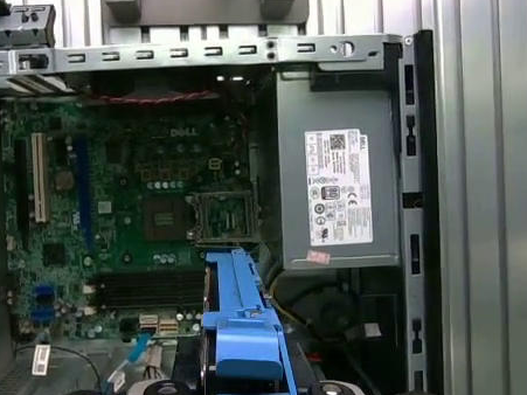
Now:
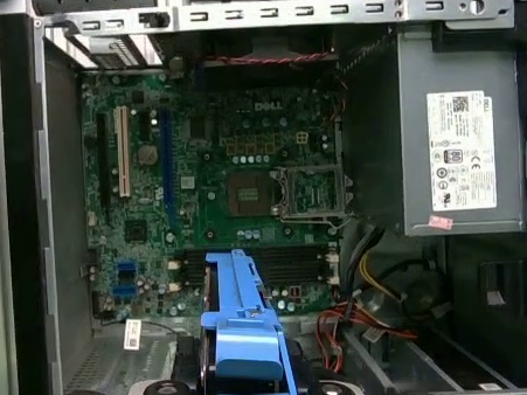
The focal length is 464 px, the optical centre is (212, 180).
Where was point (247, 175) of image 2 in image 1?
[162, 200]
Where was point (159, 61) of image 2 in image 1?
[71, 90]
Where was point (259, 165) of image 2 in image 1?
[174, 190]
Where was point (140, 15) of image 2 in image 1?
[20, 57]
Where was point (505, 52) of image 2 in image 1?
[380, 91]
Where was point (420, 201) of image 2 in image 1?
[298, 236]
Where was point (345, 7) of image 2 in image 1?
[219, 49]
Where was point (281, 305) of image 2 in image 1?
[196, 327]
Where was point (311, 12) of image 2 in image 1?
[185, 54]
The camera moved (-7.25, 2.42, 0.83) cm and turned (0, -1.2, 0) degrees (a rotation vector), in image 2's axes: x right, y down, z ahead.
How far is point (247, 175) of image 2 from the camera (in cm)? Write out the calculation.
Match in image 1: (162, 200)
Lens distortion: small
Corrected for the turn = (162, 200) rotated by (0, 1.2, 0) degrees = (172, 200)
Disparity in x = 172 - 247 = -75 px
Pixels from centre = 172 - 212 = -40 px
Depth = (focal length * move right - pixels from centre * move ahead) / disparity = (464 * (-7.25) - (-40) * 0.83) / (-75) = (-3364 - (-33.2)) / (-75) = -3330.8 / (-75) = 44.4 cm
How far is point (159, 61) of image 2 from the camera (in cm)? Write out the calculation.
Match in image 1: (71, 90)
Lens distortion: small
Corrected for the turn = (71, 90) rotated by (0, 1.2, 0) degrees = (82, 91)
Disparity in x = 82 - 159 = -77 px
Pixels from centre = 82 - 212 = -130 px
Depth = (focal length * move right - pixels from centre * move ahead) / disparity = (464 * (-7.25) - (-130) * 0.83) / (-77) = (-3364 - (-107.9)) / (-77) = -3256.1 / (-77) = 42.3 cm
